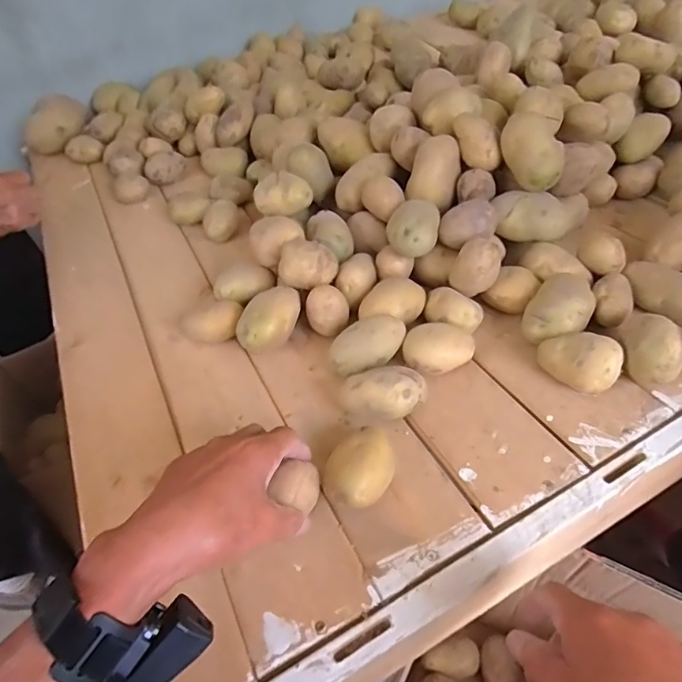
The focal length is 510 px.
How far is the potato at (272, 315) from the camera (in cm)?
55.7
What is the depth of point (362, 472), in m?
0.402
